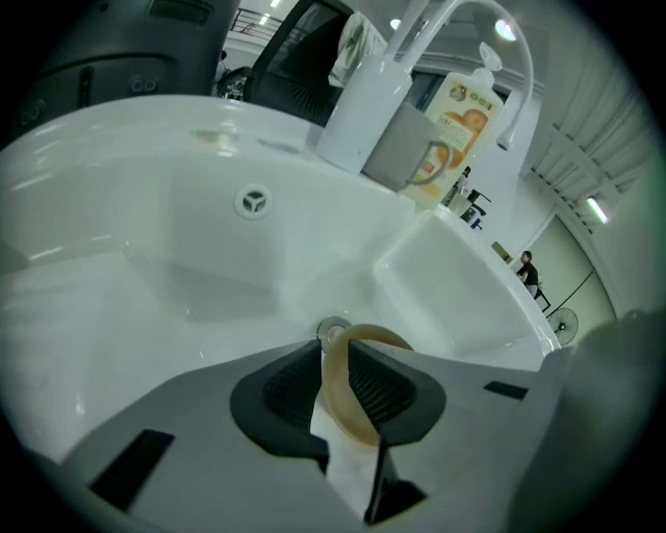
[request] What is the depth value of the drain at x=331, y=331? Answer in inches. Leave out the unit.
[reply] 8.0
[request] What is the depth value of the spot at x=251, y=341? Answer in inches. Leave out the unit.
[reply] 5.8
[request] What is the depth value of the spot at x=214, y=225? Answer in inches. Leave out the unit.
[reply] 3.9
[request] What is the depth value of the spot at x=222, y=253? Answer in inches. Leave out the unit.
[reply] 4.7
